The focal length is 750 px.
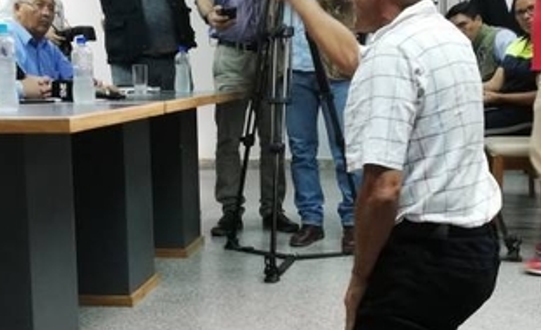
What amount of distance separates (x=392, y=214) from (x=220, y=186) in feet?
7.04

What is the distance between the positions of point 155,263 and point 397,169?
177 cm

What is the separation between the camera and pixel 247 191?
14.6ft

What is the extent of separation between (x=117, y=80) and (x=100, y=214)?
46.0 inches

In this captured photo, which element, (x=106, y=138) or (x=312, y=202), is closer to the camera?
(x=106, y=138)

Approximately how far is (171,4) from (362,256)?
87.5 inches

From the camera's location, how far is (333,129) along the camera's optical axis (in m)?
3.06

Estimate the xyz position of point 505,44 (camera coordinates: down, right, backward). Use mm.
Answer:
(-605, 1165, -3794)

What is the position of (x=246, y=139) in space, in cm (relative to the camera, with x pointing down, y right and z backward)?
(-10, -10, -307)

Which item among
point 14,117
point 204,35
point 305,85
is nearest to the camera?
point 14,117

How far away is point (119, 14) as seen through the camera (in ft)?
10.8

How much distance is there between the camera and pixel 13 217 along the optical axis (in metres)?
1.74

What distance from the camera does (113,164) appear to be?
236 cm

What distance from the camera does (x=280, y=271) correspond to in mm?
2737

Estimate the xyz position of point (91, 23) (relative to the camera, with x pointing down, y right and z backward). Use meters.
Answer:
(-1.05, -1.33, -5.47)

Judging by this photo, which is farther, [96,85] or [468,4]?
[468,4]

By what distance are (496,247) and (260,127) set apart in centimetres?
194

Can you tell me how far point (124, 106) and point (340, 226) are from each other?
1762 mm

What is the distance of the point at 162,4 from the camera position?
334cm

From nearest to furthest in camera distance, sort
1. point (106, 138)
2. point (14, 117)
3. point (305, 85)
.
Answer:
1. point (14, 117)
2. point (106, 138)
3. point (305, 85)

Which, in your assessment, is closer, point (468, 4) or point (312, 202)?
point (312, 202)

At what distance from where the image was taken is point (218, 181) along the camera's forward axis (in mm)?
3473

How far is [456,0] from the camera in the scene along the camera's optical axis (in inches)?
204
